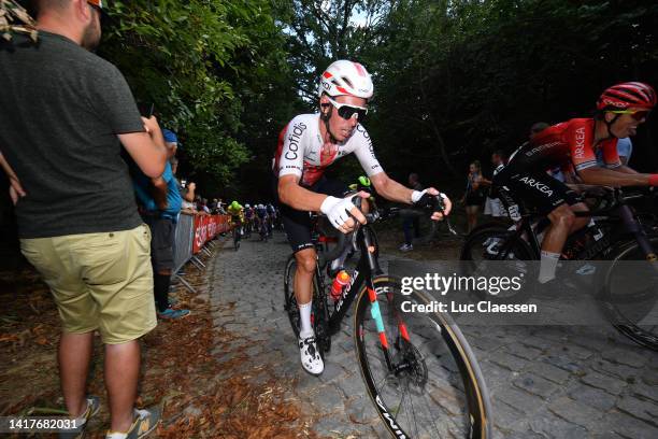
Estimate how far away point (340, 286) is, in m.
2.50
